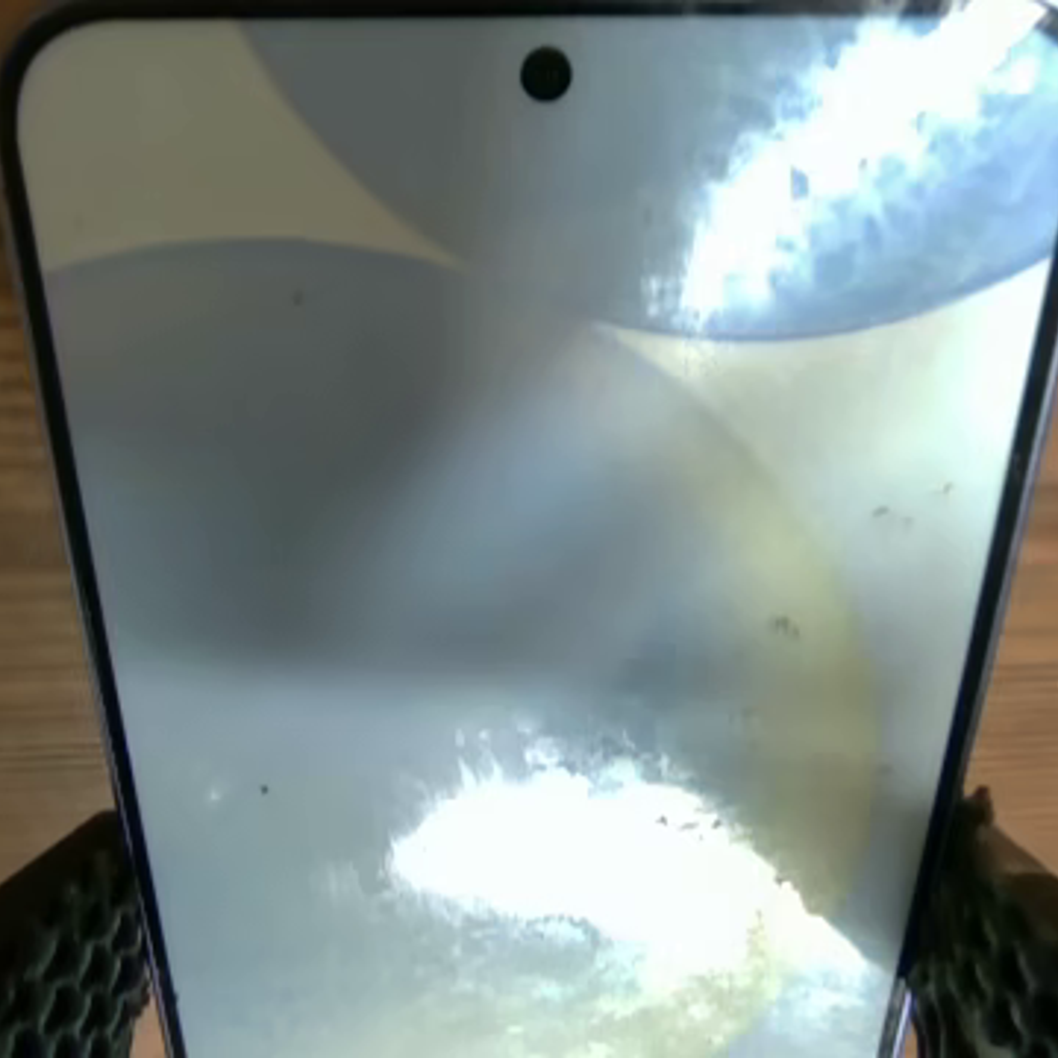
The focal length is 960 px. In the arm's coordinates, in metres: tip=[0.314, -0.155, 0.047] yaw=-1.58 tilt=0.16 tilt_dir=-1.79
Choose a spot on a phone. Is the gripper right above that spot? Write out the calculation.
Phone: at (548, 298)
Where the gripper would land: (486, 868)
Gap right in the image ≈ 0.004 m
Gap up in the image ≈ 0.057 m
Image right, in the arm's axes = (cos(yaw), sin(yaw)) = (cos(-1.58), sin(-1.58)) = (-0.009, -1.000)
Image up, in the arm's axes = (-sin(yaw), cos(yaw)) = (1.000, -0.009)
Move = gap right · image right + gap up · image up = 0.004 · (-0.009, -1.000) + 0.057 · (1.000, -0.009) = (0.057, -0.005) m
Target = tip + move = (0.314, -0.155) + (0.057, -0.005) = (0.371, -0.160) m
Distance to move = √(0.057² + (-0.005)²) = 0.057 m
Lined up (within 0.02 m)? 0.057 ≥ 0.02, so no
